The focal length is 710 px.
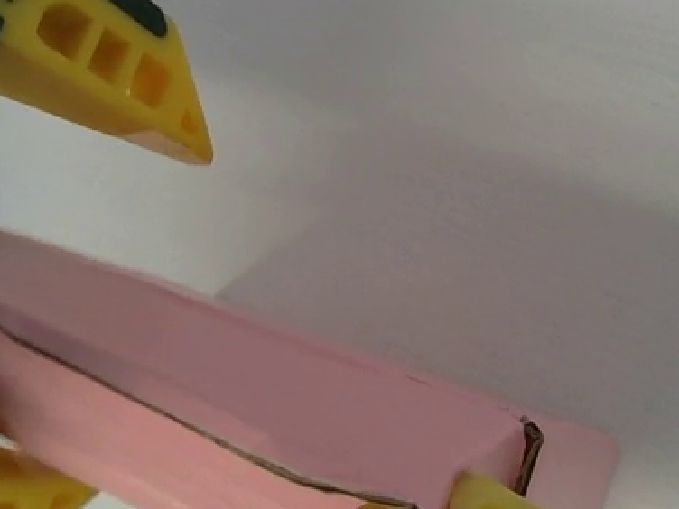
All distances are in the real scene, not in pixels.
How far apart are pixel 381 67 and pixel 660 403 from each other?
0.504ft

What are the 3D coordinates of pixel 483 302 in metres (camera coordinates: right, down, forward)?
(0.045, 0.015, 0.219)

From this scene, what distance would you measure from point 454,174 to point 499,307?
0.050 metres

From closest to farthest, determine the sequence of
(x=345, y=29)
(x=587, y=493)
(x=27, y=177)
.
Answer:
(x=587, y=493) → (x=345, y=29) → (x=27, y=177)

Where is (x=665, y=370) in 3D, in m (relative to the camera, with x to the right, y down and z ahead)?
(0.091, 0.033, 0.189)

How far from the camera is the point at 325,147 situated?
265 mm

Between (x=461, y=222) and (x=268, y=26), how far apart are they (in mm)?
127

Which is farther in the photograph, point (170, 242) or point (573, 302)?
point (170, 242)

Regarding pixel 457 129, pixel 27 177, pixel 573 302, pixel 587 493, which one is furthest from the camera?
pixel 27 177

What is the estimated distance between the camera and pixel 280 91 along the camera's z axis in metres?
0.283

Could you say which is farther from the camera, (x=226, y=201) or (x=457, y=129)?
(x=226, y=201)

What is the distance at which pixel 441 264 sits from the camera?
0.230m

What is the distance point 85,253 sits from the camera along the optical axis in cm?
30.6

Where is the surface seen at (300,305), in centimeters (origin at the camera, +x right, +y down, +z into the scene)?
(-1.3, 1.8, 25.0)

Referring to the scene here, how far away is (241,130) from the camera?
0.286m

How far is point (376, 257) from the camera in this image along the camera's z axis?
242mm

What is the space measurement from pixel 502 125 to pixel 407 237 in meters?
0.050

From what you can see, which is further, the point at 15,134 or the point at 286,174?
the point at 15,134

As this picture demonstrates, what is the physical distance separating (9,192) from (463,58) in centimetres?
21.8

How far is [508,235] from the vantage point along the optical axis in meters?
0.222

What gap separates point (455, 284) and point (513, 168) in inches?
1.68

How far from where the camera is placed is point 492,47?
24.4 cm

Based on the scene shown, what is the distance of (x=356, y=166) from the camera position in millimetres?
256
